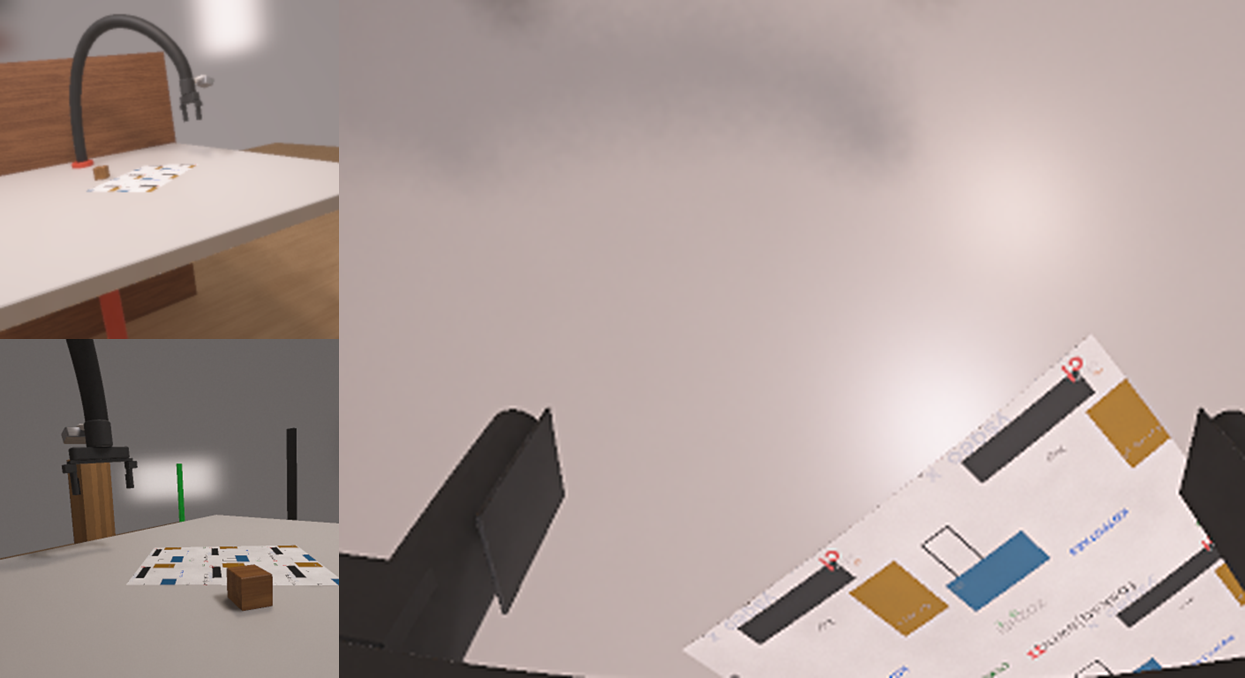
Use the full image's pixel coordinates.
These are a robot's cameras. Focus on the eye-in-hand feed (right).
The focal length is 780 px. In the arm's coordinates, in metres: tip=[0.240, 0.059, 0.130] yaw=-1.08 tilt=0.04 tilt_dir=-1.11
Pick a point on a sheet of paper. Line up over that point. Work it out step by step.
Sheet of paper: pixel (1012, 562)
Spot straight below the gripper: (835, 243)
Gap right in the picture ≈ 0.073 m
Gap up in the picture ≈ -0.132 m
Picture right, in the arm's axes = (cos(yaw), sin(yaw)) = (cos(-1.08), sin(-1.08)) = (0.471, -0.882)
Picture up, in the arm's axes = (-sin(yaw), cos(yaw)) = (0.882, 0.471)
Move = gap right × picture right + gap up × picture up = 0.073 × (0.471, -0.882) + (-0.132) × (0.882, 0.471) = (-0.082, -0.127) m
New position = tip + move = (0.240, 0.059) + (-0.082, -0.127) = (0.158, -0.068) m
Distance to move = √((-0.082)² + (-0.127)²) = 0.151 m
Already lined up (within 0.02 m)? 0.151 ≥ 0.02, so no
